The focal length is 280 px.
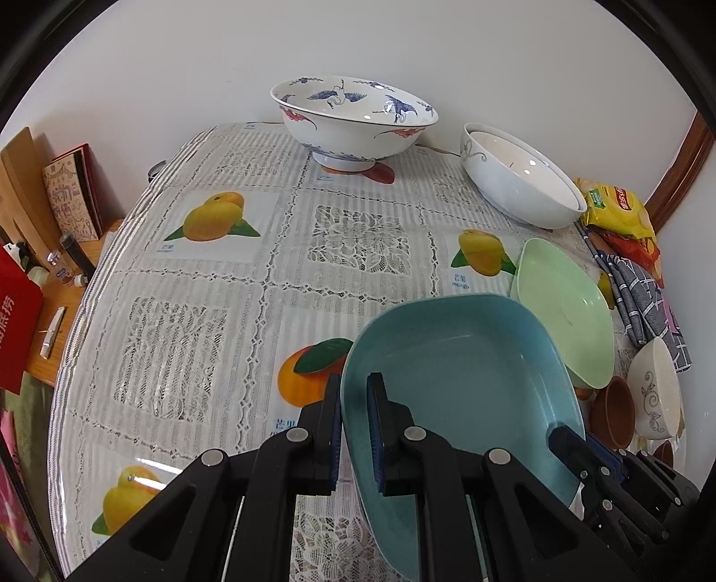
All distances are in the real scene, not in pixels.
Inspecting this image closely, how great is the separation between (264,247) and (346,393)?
138 mm

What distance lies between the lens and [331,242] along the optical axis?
0.703 feet

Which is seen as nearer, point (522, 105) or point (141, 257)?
point (141, 257)

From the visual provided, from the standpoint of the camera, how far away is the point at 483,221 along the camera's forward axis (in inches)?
10.73

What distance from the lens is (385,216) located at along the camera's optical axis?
9.64 inches

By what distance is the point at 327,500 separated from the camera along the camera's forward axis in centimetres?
12.6

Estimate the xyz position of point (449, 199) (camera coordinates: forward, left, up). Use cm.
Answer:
(28.1, -10.8, 12.7)

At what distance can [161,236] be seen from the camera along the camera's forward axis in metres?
0.193

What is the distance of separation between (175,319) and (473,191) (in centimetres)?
35.1

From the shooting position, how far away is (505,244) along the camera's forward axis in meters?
0.251

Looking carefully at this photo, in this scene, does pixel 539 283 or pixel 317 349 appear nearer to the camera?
pixel 317 349

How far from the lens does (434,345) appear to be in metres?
0.155

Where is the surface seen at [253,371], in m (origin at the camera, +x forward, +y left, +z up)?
(0.155, 0.060, -0.036)

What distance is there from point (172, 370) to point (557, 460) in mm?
253

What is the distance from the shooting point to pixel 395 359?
147mm

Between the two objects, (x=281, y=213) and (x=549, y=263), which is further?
(x=549, y=263)

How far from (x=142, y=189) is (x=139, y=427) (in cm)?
50.4

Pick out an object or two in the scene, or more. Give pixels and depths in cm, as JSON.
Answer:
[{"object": "worktop", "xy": [188, 277], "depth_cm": 17.8}]
